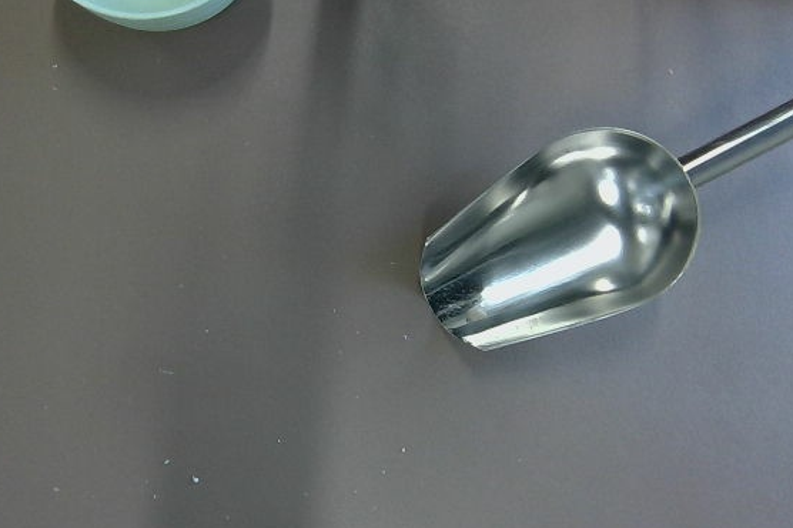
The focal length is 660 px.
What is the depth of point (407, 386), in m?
0.373
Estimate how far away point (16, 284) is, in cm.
38.8
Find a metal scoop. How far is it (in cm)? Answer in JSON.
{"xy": [588, 229], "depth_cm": 35.2}
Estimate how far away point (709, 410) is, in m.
0.366
